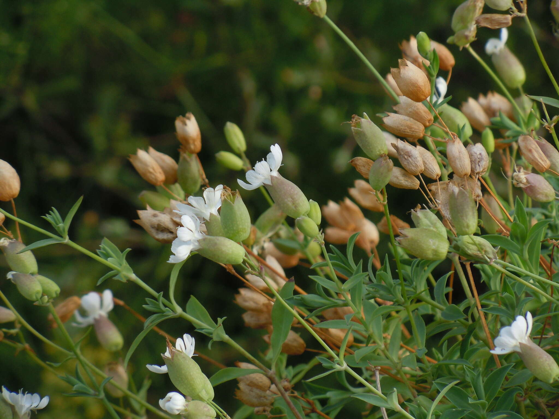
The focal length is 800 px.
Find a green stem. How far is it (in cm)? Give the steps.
Position in the image: (363, 59)
Endpoints: (324, 16), (398, 102)
Apparent size = √((398 - 324)² + (102 - 16)²) = 113 px
Physical size ≈ 3.9 cm
Distance from the camera = focal length · physical size / apparent size = 800 · 3.9 / 113 = 27.6 cm
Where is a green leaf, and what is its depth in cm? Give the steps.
Position in the image: (281, 320)
Endpoints: (273, 364), (289, 280)
Apparent size = √((289 - 273)² + (364 - 280)²) = 86 px
Physical size ≈ 2.6 cm
Distance from the camera = focal length · physical size / apparent size = 800 · 2.6 / 86 = 24.2 cm
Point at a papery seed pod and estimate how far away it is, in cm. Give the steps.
Position in the image: (424, 243)
Endpoints: (400, 236), (448, 250)
Apparent size = √((448 - 400)² + (250 - 236)²) = 50 px
Physical size ≈ 1.4 cm
Distance from the camera = focal length · physical size / apparent size = 800 · 1.4 / 50 = 22.4 cm
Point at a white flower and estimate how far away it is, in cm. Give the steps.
Position in the image: (178, 347)
Endpoints: (152, 372), (193, 337)
Apparent size = √((193 - 152)² + (372 - 337)²) = 54 px
Physical size ≈ 1.6 cm
Distance from the camera = focal length · physical size / apparent size = 800 · 1.6 / 54 = 23.7 cm
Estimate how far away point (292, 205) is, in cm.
24.3
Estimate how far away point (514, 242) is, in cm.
23.1
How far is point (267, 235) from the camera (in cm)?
29.9
